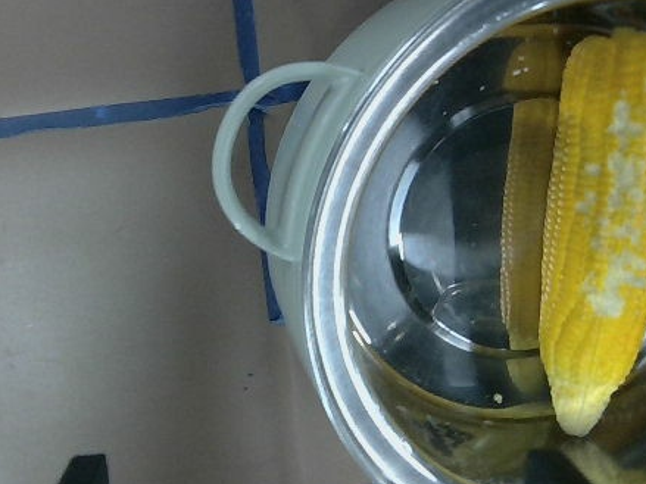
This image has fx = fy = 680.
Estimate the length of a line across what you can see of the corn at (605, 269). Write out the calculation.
Actual size ≈ 18.2 cm
Opposite edges: (583, 434), (638, 32)
Size in pixels = √((638 - 583)² + (434 - 32)²) = 406 px
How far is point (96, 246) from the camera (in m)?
0.36
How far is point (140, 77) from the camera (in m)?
0.34
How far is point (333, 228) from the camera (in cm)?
22.9
